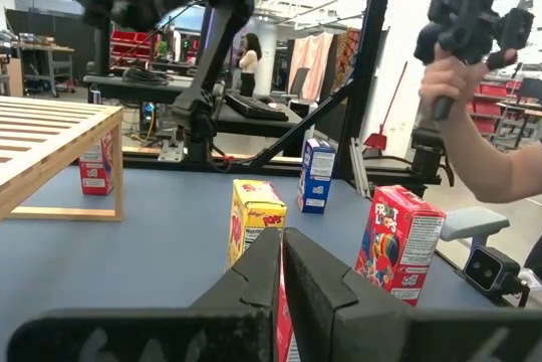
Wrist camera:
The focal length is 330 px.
### In which horizontal direction in the image must the red box seen at (405, 221) be moved to line up with the gripper?
left

### To bring the red box seen at (405, 221) to the yellow box seen at (259, 209), should the robot move it toward the left or the right side of the image?
left

